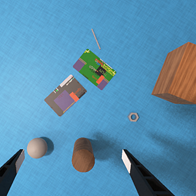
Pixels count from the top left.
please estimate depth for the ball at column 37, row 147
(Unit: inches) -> 11.4 in
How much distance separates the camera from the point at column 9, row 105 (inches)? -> 12.7 in
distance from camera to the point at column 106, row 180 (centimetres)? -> 34.5 cm
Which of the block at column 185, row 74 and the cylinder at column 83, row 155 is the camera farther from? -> the block
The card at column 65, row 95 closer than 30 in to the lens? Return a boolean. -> true
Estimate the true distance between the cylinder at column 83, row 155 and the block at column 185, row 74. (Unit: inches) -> 9.2 in
